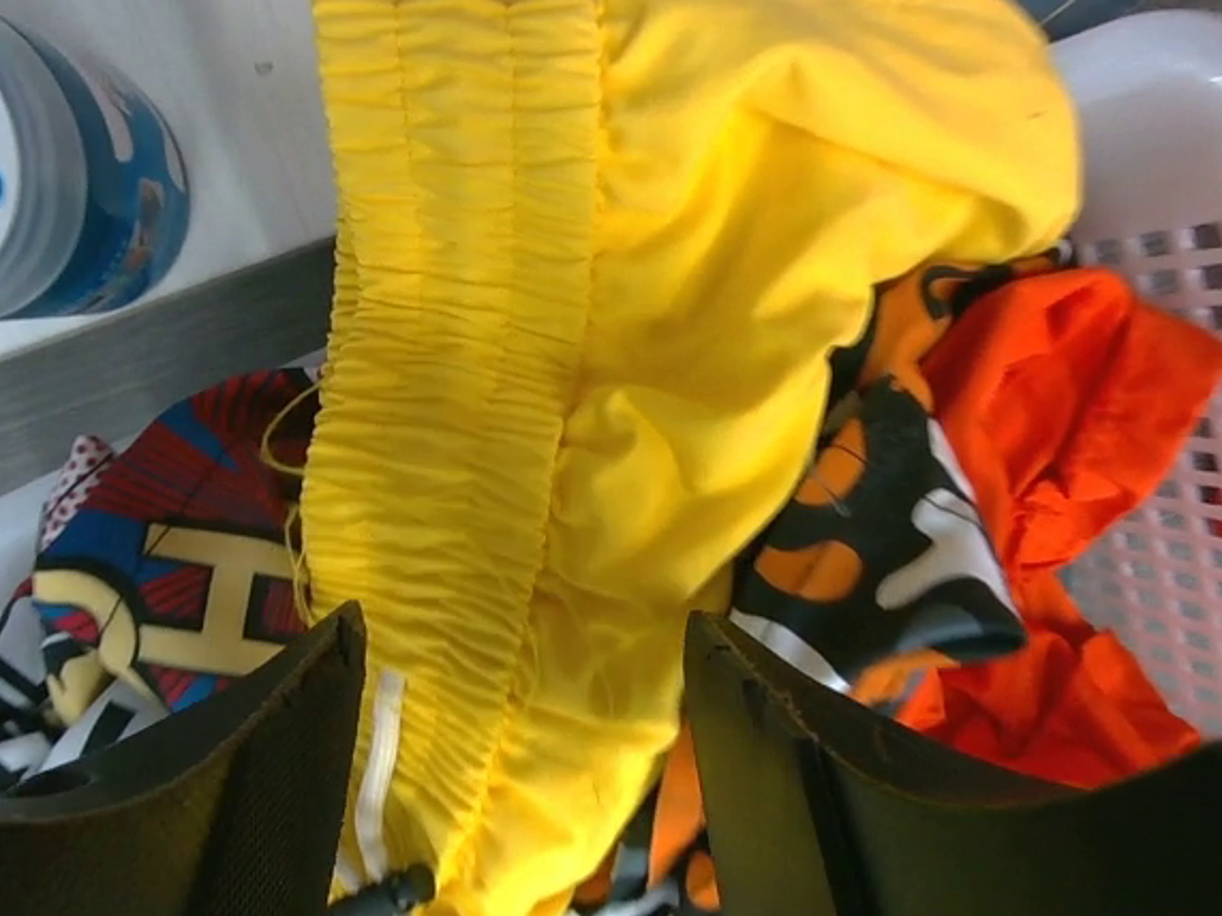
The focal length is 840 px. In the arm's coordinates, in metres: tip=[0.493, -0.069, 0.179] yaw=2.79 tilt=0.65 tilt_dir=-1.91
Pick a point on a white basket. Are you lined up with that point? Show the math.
White basket: at (1152, 75)
Going straight down, the gripper lands at: (533, 607)
Offset right in the picture ≈ 0.129 m
Offset up in the picture ≈ 0.103 m
Picture right, in the arm's axes = (cos(yaw), sin(yaw)) = (cos(2.79), sin(2.79)) = (-0.939, 0.344)
Picture up, in the arm's axes = (-sin(yaw), cos(yaw)) = (-0.344, -0.939)
Move = offset right * picture right + offset up * picture up = 0.129 * (-0.939, 0.344) + 0.103 * (-0.344, -0.939) = (-0.157, -0.052) m
Goal = tip + move = (0.493, -0.069) + (-0.157, -0.052) = (0.336, -0.121) m
Distance to move = sqrt((-0.157)^2 + (-0.052)^2) = 0.165 m
Lined up (within 0.02 m)? 0.165 >= 0.02, so no
